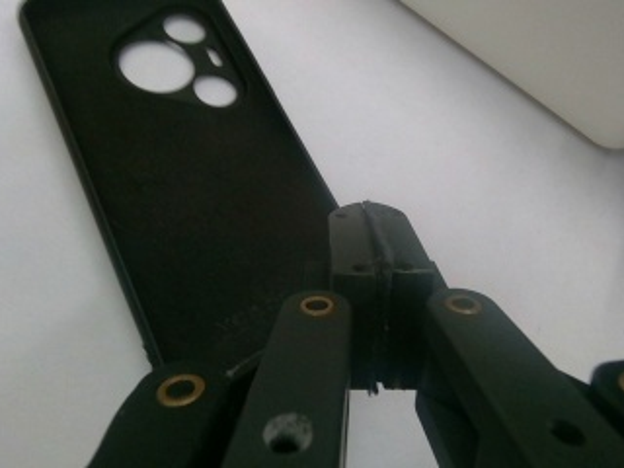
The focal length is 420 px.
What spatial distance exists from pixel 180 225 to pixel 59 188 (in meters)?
0.04

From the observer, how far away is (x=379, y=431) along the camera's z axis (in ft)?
0.45

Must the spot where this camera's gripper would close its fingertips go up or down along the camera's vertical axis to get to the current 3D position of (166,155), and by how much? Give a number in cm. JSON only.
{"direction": "up", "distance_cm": 3.7}

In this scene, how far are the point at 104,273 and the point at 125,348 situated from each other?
0.99 inches

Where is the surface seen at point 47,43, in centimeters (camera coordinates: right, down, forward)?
(-10.4, -7.5, 16.8)

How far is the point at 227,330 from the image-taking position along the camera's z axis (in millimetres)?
137

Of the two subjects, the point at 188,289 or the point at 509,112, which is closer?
the point at 188,289

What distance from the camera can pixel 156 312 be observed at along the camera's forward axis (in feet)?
0.44

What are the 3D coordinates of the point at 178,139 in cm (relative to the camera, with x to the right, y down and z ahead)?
(-5.2, -3.7, 16.5)

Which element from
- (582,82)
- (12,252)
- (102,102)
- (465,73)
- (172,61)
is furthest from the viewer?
(465,73)

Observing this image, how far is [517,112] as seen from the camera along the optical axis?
23.0 centimetres

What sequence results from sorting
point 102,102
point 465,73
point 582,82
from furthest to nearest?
point 465,73 → point 582,82 → point 102,102

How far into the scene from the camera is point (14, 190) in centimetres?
14.1

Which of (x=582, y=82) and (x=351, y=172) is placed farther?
(x=582, y=82)

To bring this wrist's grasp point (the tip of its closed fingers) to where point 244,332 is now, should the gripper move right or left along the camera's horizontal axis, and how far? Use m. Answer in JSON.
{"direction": "left", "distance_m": 0.033}

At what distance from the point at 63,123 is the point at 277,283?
9.8 centimetres

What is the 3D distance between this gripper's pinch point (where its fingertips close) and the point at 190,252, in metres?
0.06

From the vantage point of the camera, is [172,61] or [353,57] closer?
[172,61]

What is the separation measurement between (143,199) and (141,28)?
88mm

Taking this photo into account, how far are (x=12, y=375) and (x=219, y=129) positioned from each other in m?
0.11

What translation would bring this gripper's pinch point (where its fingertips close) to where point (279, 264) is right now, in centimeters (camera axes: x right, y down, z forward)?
(-2.3, 0.3, 3.9)

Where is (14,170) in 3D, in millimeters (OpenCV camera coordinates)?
(-100, -21, 144)

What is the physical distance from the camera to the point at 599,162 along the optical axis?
231 mm

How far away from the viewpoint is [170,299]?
137 millimetres

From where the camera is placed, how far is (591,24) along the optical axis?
191mm

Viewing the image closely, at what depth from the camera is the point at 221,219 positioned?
0.15m

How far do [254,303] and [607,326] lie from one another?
15.6cm
